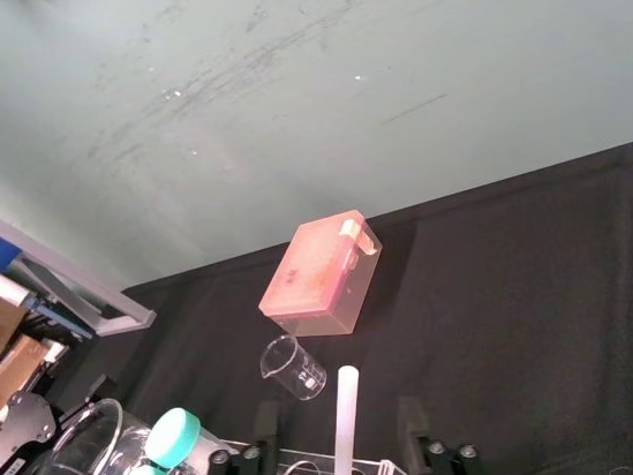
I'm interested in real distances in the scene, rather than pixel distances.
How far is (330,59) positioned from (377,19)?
0.096 m

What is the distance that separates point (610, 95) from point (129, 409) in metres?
0.763

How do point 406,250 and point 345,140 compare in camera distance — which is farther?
point 345,140

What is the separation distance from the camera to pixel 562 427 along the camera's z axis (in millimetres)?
260

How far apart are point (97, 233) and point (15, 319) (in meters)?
0.674

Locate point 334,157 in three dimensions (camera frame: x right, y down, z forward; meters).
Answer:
(0.034, -0.148, 0.852)

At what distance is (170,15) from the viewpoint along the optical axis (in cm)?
73.6

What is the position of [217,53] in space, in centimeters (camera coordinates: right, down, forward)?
(-16.4, -30.4, 76.2)

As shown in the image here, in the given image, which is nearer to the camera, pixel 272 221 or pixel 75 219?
pixel 272 221

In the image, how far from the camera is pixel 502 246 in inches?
15.11

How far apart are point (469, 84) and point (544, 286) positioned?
1.413 feet

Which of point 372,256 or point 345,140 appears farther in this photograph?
point 345,140

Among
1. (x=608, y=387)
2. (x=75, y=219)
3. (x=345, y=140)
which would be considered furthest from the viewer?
(x=75, y=219)

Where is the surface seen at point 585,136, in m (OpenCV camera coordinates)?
(0.397, -0.149, 0.676)

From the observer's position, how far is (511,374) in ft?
0.988

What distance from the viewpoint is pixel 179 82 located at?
2.728ft

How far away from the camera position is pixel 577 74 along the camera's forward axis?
0.617 meters

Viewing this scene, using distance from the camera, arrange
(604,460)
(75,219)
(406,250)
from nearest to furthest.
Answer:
(604,460) → (406,250) → (75,219)

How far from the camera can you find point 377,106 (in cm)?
74.6

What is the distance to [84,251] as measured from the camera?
4.823ft

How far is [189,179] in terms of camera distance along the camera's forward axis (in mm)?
1027

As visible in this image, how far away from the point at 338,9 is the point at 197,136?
0.397 meters

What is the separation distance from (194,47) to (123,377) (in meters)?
0.538
